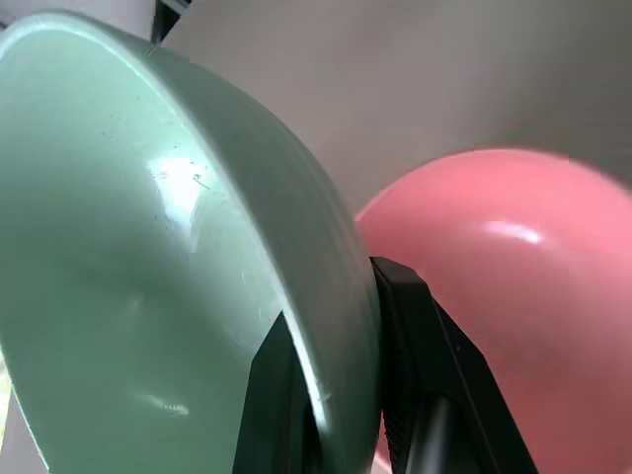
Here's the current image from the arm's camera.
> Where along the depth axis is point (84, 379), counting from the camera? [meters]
approx. 0.161 m
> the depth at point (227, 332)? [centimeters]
approx. 15.9 cm
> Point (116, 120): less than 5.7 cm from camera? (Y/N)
N
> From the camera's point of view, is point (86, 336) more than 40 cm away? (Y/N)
N
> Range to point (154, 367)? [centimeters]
approx. 16.4 cm
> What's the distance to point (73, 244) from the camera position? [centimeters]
approx. 15.6 cm
